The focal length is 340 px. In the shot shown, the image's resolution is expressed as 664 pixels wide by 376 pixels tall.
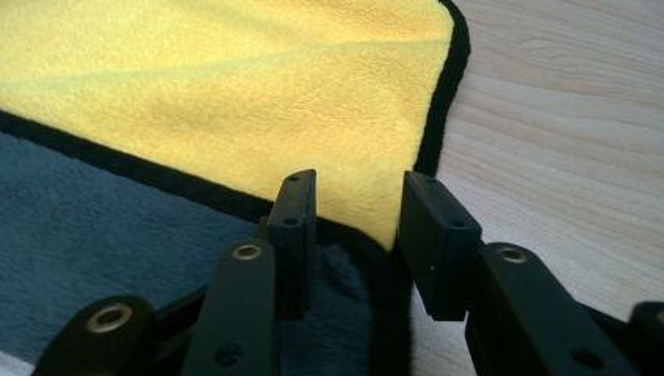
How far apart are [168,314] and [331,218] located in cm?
5.8

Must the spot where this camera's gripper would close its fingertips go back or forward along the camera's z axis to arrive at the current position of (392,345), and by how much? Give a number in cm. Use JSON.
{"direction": "back", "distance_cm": 2.2}

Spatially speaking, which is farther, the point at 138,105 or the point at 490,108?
the point at 490,108

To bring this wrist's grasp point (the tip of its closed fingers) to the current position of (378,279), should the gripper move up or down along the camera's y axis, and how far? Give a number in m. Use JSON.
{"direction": "down", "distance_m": 0.019}

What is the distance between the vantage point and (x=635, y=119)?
0.522 feet

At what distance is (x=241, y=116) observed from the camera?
0.413 feet

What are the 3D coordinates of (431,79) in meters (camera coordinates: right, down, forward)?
(0.046, -0.050, 0.155)

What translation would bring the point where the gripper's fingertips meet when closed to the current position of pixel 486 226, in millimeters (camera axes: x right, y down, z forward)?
(49, 8, 14)

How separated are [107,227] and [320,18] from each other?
138 mm

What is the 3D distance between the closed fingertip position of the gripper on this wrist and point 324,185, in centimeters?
1.3

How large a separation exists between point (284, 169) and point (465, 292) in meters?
0.067

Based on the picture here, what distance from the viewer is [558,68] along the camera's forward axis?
0.569 ft

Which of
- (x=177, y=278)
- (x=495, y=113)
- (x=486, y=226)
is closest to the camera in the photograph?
(x=177, y=278)

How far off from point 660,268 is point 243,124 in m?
0.161

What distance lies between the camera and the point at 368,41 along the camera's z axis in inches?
6.49

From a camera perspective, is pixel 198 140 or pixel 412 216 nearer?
pixel 412 216

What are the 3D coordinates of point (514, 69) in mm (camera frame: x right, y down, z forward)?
(92, -59, 170)

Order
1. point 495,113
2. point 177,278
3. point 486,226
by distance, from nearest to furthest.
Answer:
point 177,278
point 486,226
point 495,113

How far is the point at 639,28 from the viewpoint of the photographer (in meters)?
0.195

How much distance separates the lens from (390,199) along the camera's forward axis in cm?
11.0

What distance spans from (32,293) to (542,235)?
0.533 ft

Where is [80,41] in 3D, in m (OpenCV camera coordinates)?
(-0.116, -0.068, 0.156)

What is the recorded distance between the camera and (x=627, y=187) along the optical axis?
140 millimetres

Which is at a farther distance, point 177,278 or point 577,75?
point 577,75

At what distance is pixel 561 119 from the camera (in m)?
0.156

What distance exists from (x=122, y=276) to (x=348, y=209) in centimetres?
6.7

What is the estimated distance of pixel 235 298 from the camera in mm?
56
